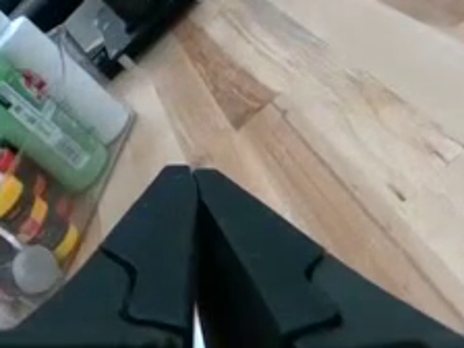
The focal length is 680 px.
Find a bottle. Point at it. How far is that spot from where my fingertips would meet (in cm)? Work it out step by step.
Where the fingertips would meet: pixel (199, 196), depth ≈ 10.9 cm
Bottle: pixel (27, 119), depth ≈ 58.5 cm
Forward = object depth - fingertip depth = 58.5 - 10.9 = 47.6 cm
Right of the fingertips ≈ -10.2 cm
Down from the fingertips ≈ 1.4 cm
Straight-line distance = √(forward² + right² + down²) = √(47.6² + (-10.2)² + 1.4²) = 48.7 cm
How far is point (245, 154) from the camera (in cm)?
44.7
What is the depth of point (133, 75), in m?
0.715
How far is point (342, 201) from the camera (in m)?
0.346
